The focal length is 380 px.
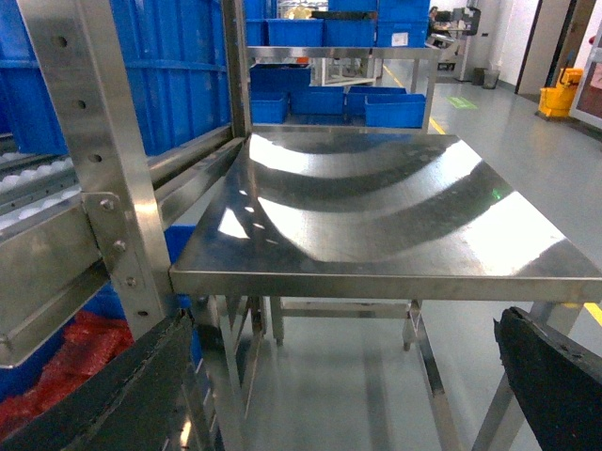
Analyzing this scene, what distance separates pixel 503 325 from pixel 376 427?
118.1 centimetres

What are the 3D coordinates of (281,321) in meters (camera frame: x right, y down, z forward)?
(-0.092, 0.312, 1.346)

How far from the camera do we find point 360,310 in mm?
1311

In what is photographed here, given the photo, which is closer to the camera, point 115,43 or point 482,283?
point 115,43

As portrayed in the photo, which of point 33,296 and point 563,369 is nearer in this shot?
point 563,369

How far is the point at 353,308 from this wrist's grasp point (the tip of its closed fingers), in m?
1.244

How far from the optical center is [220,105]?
99.2 cm

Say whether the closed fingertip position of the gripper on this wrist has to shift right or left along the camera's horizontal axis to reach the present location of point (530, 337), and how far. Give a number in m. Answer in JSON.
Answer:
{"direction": "right", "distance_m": 0.043}

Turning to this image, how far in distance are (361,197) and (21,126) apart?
0.672m

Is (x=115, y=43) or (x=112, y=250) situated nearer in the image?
(x=115, y=43)

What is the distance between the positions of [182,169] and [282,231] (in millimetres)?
242

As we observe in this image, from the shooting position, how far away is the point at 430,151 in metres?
0.878

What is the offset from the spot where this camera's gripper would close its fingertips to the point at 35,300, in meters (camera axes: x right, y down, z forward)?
(-0.240, 0.033, 0.218)

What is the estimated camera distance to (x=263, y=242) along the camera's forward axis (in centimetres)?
53.2

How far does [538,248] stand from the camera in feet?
1.685

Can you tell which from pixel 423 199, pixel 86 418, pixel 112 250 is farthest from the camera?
pixel 423 199

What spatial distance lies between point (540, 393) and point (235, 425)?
69.4 cm

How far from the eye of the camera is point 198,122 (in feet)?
2.843

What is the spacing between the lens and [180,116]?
2.543 ft

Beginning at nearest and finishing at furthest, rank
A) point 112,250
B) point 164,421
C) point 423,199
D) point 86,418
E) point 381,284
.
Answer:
1. point 86,418
2. point 164,421
3. point 112,250
4. point 381,284
5. point 423,199

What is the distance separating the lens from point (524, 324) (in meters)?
0.091

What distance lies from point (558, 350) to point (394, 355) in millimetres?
1378

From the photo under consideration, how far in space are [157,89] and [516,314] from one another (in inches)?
28.95

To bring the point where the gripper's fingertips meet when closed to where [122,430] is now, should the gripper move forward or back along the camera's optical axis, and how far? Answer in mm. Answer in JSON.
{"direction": "back", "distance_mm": 33}

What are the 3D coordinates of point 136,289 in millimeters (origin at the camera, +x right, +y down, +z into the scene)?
(-199, 65, 440)

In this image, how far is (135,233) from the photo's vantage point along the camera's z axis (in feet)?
1.315

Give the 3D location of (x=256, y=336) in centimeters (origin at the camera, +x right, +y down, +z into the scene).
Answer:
(-18.3, 36.8, 135.3)
